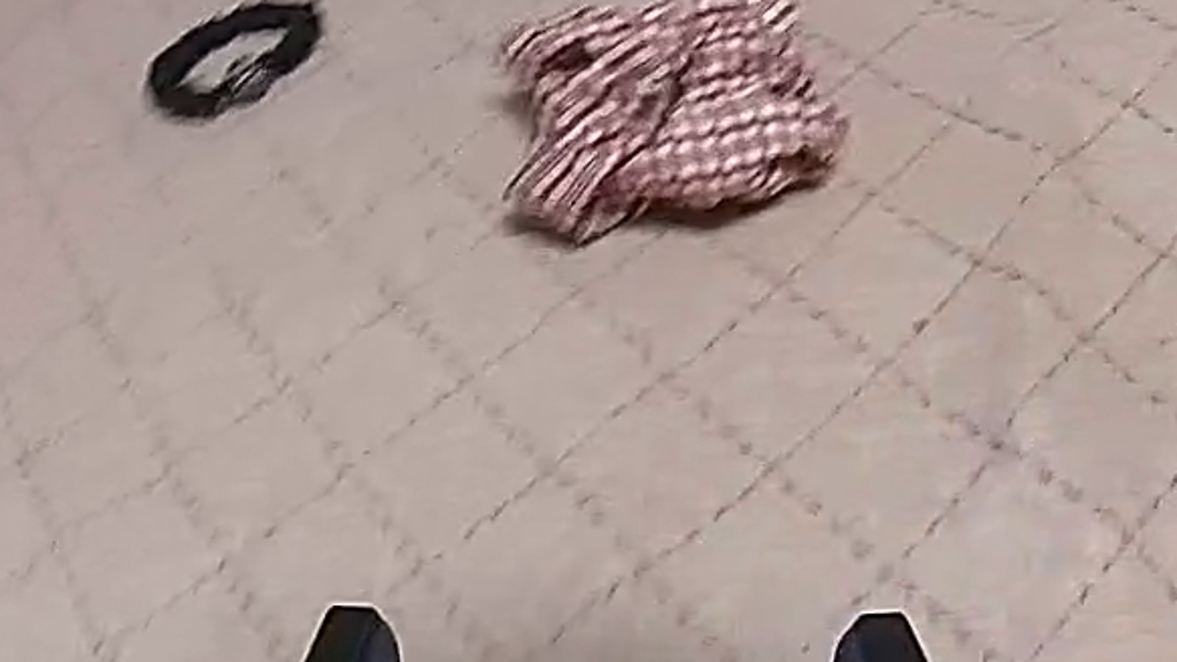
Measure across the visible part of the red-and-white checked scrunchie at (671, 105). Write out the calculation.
True size ≈ 7.0 cm
Edge pixels: (534, 146), (806, 63)
Size in the image = √((806 - 534)² + (146 - 63)²) = 284 px
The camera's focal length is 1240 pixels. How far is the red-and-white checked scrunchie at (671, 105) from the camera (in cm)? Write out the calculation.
Distance from the camera = focal length · true size / size in the image = 1240 · 7.0 / 284 = 30.6 cm
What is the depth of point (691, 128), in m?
0.281
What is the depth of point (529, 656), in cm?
22.8
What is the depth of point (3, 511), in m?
0.277
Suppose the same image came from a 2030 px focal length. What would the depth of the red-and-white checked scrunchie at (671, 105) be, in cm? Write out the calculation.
Distance from the camera = focal length · true size / size in the image = 2030 · 7.0 / 284 = 50.0 cm
